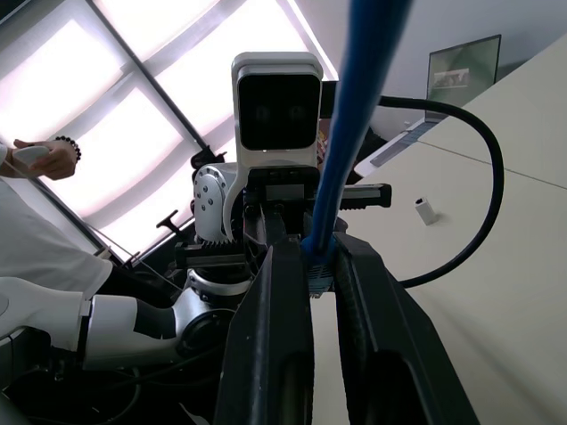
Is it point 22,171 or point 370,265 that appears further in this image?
point 22,171

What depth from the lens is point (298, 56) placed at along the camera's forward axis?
175 mm

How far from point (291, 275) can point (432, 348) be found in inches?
1.13

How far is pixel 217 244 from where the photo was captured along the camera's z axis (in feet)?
0.599

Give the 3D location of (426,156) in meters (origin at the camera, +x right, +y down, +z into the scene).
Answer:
(0.271, -0.106, 0.663)

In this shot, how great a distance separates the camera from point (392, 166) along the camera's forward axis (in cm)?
71.8

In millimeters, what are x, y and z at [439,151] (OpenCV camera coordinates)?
(287, -111, 642)

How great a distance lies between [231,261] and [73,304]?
20.3cm

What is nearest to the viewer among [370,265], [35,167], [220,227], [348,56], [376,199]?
[348,56]

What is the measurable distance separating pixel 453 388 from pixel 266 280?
3.7cm

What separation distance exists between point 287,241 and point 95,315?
283 millimetres

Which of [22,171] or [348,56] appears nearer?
[348,56]

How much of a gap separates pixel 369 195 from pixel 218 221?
12.7 centimetres

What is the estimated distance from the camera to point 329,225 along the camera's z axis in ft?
0.268

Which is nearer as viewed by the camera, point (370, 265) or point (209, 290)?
point (370, 265)

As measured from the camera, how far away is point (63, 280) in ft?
3.274

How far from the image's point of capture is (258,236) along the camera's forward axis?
150 millimetres

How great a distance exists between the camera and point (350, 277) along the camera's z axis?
73 millimetres

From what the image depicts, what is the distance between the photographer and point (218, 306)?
320 mm

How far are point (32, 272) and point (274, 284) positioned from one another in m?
1.142

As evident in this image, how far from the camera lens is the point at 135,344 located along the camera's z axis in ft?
1.024

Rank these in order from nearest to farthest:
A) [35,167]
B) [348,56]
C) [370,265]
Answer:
[348,56] < [370,265] < [35,167]

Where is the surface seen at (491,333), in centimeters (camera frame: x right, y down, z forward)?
(18.6, 10.8, 31.1)
